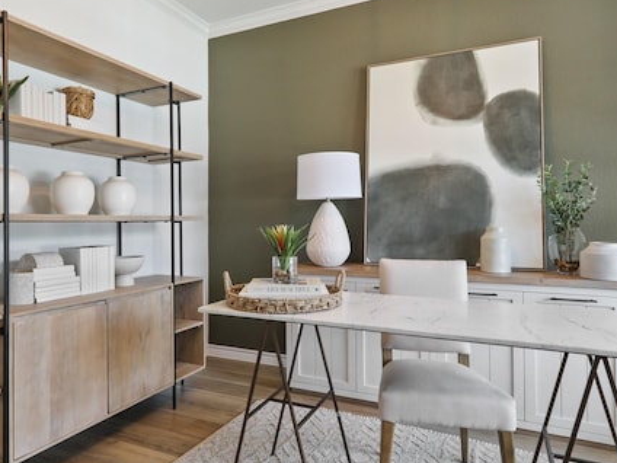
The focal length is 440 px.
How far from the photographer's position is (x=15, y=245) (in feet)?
7.27

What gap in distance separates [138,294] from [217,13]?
2.33 m

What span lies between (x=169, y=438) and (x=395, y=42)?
287 cm

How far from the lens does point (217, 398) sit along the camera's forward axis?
2.85m

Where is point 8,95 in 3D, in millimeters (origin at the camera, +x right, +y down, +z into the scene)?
(-1266, -573, 1786)

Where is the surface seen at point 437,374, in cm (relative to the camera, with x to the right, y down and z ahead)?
(48, 54, 170)

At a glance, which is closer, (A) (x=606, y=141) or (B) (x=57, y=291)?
(B) (x=57, y=291)

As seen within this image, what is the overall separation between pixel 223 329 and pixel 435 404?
8.05 ft

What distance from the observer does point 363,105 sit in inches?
126

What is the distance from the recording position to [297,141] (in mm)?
3414

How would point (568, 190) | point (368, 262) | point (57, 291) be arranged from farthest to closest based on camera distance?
point (368, 262), point (568, 190), point (57, 291)

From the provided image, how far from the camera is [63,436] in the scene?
200cm

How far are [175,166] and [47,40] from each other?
140 cm

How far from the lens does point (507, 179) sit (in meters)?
2.75

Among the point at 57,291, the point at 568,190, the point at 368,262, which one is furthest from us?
the point at 368,262

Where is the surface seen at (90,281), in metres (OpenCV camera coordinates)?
(-1.15, 0.26, 2.29)

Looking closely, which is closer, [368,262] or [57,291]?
[57,291]

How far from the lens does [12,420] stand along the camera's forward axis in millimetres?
1783

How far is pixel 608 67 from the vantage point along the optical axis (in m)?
2.61

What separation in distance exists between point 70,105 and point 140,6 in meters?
1.17

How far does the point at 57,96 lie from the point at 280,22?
1.93 metres

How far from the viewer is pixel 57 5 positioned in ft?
7.91

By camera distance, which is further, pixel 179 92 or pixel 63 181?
pixel 179 92
